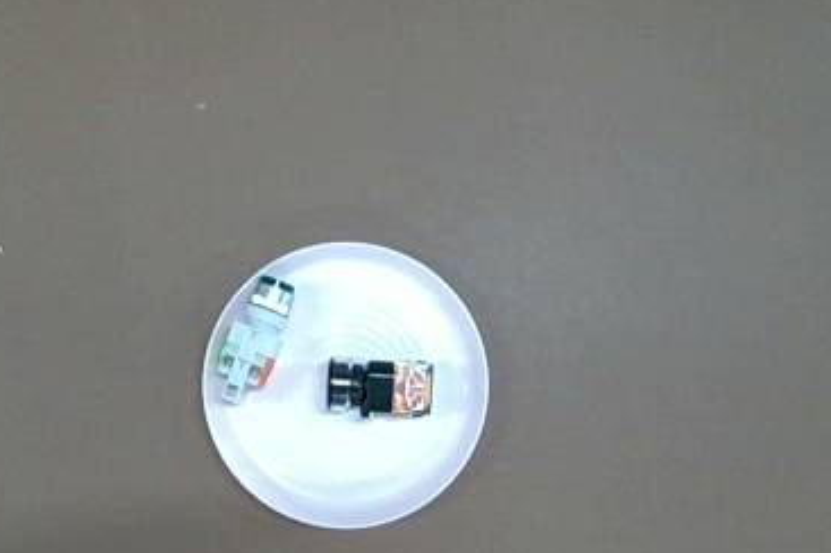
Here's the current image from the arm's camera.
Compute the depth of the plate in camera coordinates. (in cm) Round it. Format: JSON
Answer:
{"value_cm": 58}
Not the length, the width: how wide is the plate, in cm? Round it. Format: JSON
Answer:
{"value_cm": 18}
